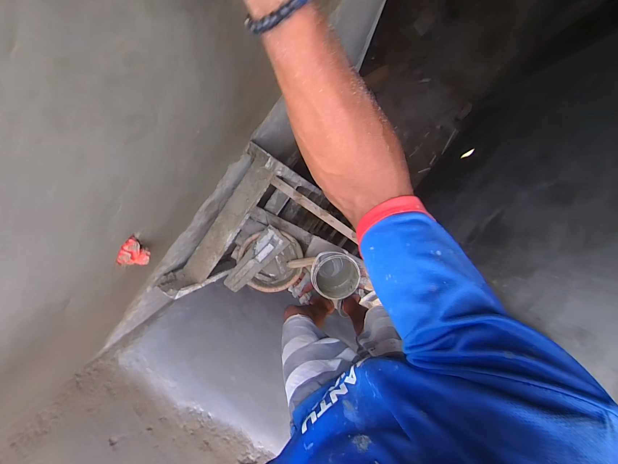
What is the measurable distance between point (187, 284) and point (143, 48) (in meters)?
0.793

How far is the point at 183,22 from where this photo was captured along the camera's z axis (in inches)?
11.42

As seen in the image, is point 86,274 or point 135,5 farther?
point 86,274

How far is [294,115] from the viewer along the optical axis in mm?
233

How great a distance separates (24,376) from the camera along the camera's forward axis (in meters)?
0.450

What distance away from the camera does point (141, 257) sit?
537 mm

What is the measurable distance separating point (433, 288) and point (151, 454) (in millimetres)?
800

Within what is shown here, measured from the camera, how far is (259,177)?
0.879 metres

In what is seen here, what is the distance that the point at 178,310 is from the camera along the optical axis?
1.162 meters

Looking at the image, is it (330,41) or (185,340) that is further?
(185,340)

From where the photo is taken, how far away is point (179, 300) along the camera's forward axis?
1217 mm

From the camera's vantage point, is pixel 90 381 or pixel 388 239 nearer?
pixel 388 239

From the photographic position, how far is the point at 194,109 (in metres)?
0.418

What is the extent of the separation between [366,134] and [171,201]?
460mm

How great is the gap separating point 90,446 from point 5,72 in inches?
29.66

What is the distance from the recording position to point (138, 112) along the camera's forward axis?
12.40 inches

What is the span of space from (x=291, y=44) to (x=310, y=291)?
1160mm

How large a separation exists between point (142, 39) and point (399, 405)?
0.393m

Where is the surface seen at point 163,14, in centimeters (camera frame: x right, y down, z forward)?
(-13.9, -20.8, 26.5)

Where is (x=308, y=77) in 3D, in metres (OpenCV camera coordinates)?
(-0.001, -0.111, 0.200)

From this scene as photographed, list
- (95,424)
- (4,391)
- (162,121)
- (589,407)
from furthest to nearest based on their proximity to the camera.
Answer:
(95,424) → (4,391) → (162,121) → (589,407)

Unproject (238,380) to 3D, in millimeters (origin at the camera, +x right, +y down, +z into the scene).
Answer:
(-270, 565, 1060)

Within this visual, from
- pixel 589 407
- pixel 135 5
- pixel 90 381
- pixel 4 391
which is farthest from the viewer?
pixel 90 381
